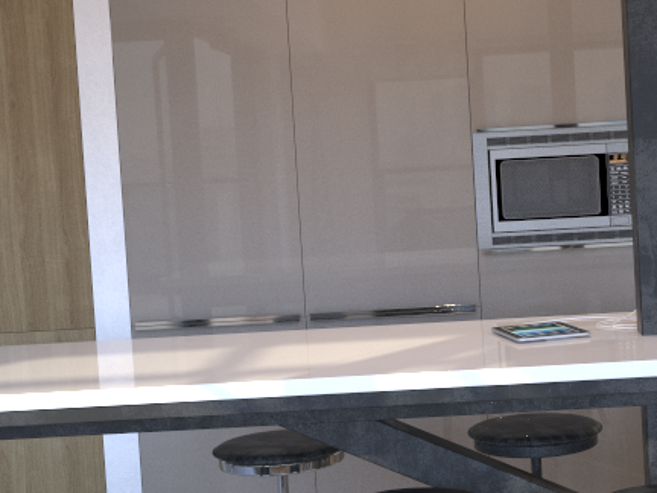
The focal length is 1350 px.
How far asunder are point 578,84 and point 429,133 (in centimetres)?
53

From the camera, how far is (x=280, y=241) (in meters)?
4.64

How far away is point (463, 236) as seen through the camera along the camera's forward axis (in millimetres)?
4575

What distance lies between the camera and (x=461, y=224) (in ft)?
15.0

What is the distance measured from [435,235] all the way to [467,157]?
0.94 ft

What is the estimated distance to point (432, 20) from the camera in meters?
4.54

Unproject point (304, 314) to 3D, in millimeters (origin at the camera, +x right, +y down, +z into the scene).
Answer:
(-78, 231, 4650)

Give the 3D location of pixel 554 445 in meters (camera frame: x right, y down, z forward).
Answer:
(0.57, 0.50, 3.39)

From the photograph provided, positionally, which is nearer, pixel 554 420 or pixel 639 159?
pixel 639 159

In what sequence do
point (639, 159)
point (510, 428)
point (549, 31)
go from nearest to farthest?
1. point (639, 159)
2. point (510, 428)
3. point (549, 31)

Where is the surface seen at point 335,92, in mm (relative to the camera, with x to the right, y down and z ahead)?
(25, -524, 4583)

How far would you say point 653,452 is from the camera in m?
3.17

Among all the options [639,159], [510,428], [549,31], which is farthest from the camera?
[549,31]

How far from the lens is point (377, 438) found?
3.23 meters

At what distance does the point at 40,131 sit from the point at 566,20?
1.83 m

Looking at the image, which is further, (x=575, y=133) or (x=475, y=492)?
(x=575, y=133)

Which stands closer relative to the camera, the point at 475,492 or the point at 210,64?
the point at 475,492

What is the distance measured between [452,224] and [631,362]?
71.7 inches

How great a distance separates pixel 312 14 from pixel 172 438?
5.03 feet

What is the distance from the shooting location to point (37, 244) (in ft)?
15.5

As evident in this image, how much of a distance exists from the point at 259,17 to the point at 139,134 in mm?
572

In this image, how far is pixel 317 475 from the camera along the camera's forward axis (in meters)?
4.68

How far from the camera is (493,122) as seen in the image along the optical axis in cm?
454
